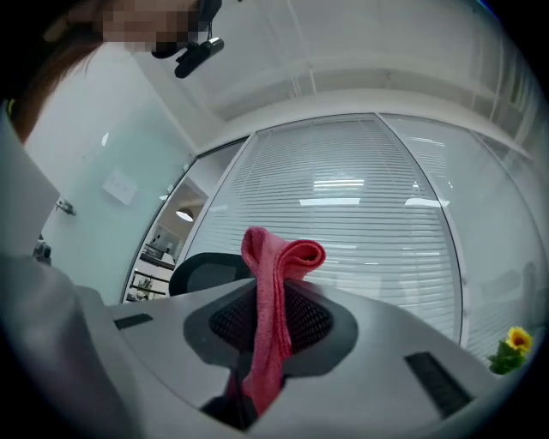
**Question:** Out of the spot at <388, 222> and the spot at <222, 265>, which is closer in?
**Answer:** The spot at <222, 265>

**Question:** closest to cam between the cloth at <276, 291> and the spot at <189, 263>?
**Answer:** The cloth at <276, 291>

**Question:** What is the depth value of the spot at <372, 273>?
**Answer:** Around 298 millimetres

